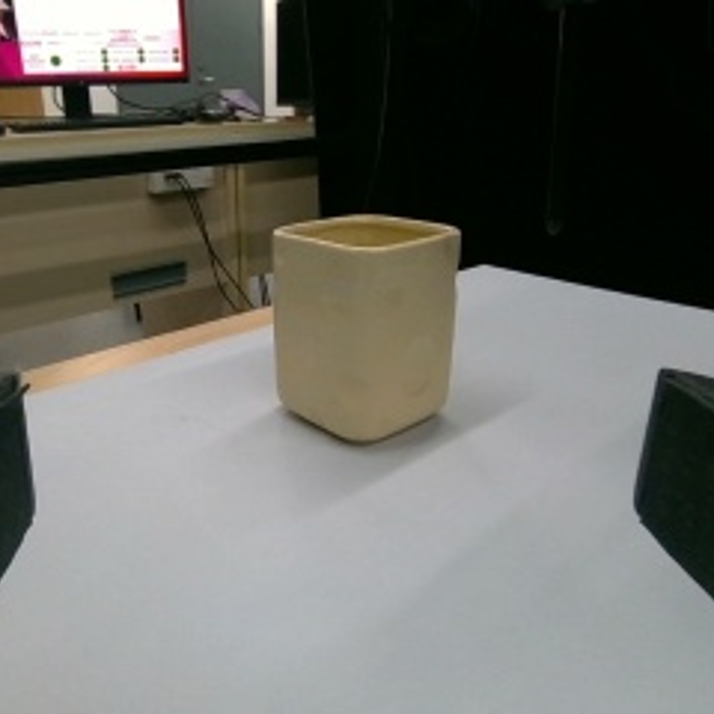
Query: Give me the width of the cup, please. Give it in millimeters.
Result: ~97 millimeters
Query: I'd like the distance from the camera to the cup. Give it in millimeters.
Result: ~309 millimeters
